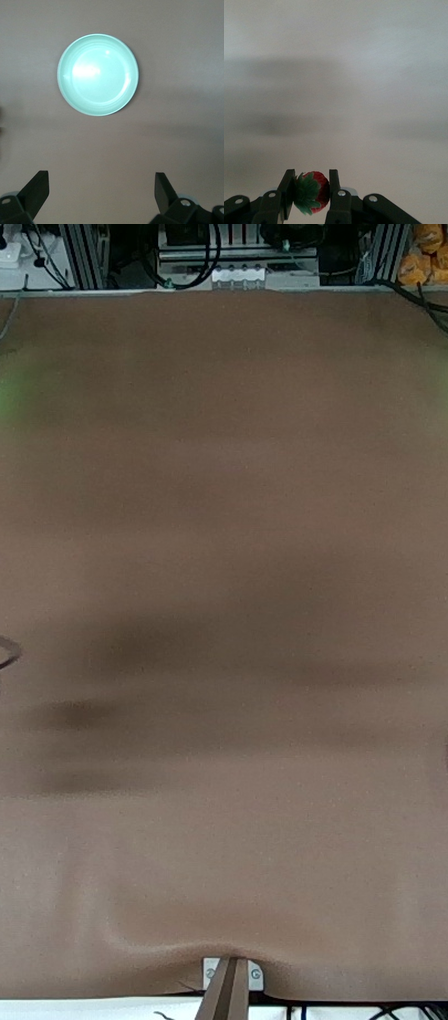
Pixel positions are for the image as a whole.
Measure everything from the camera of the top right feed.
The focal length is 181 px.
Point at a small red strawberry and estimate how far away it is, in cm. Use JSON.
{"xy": [313, 192], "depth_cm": 13.7}
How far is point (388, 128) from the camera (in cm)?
32.1
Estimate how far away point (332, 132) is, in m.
0.329
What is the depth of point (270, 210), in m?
0.095
